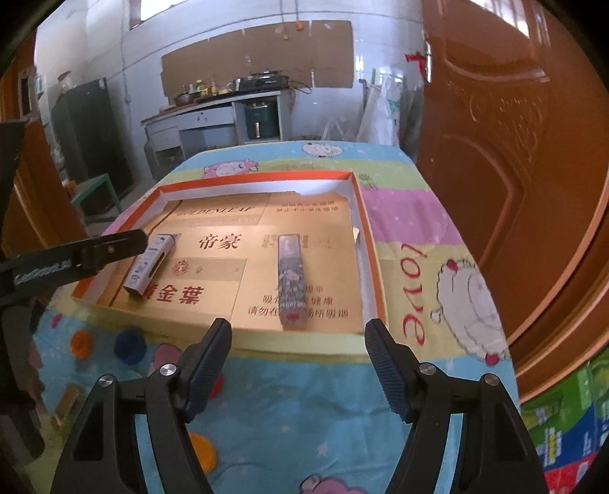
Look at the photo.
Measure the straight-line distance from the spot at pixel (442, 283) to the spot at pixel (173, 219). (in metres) ~0.333 m
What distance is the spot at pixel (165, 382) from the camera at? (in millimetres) ~62 mm
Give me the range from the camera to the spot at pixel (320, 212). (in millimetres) ~269 mm
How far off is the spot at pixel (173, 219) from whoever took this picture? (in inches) ~11.4 in
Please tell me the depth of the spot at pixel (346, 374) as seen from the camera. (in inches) ~5.5 in
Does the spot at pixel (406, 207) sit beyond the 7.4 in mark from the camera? Yes
